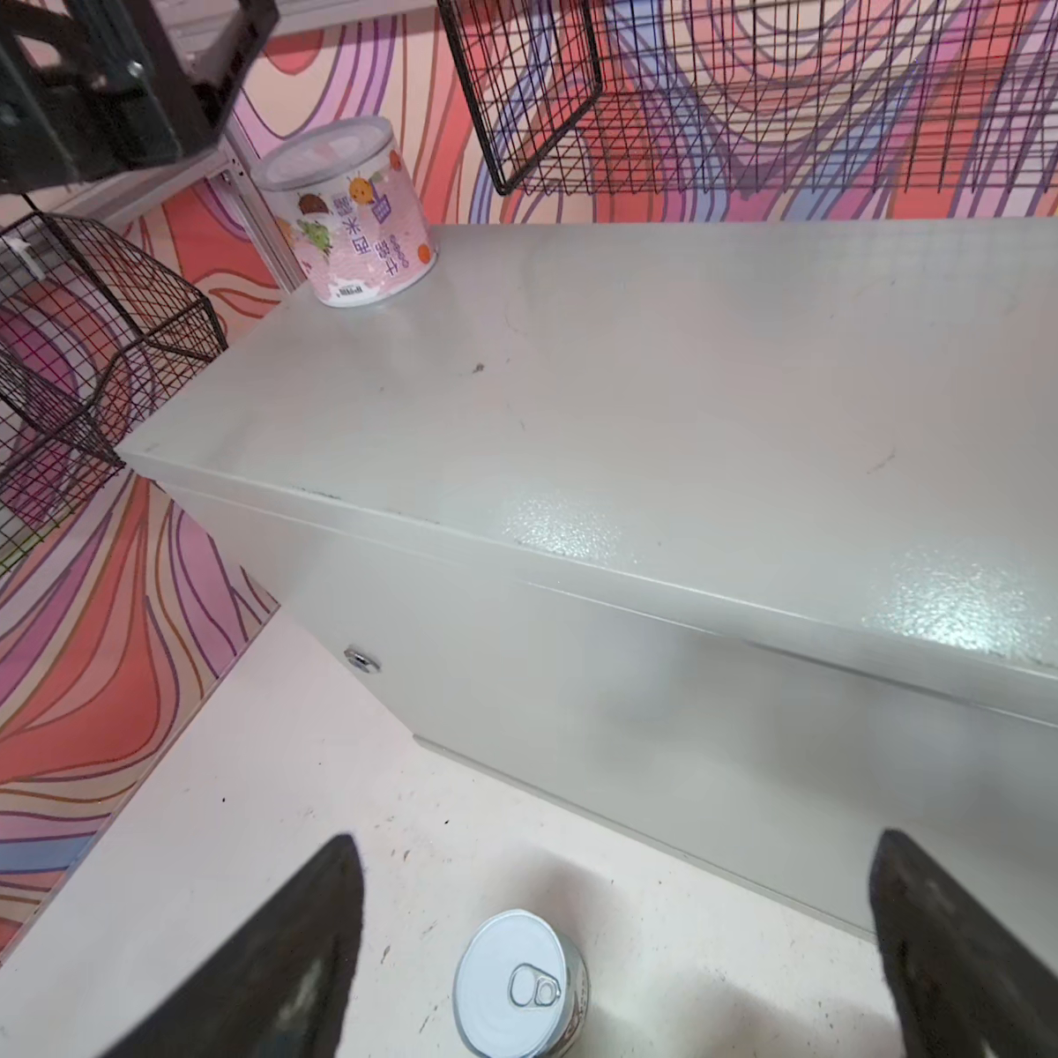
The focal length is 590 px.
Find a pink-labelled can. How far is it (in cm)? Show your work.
Pixel: (338, 189)
Edges: (286, 237), (415, 187)
Span in the image = √((415 − 286)² + (237 − 187)²) = 138 px
Real span ≈ 7.0 cm
Depth = focal length × real span / span in the image = 590 × 7.0 / 138 = 29.9 cm
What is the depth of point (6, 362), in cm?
48.5
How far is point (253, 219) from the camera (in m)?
0.646
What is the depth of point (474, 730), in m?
0.422
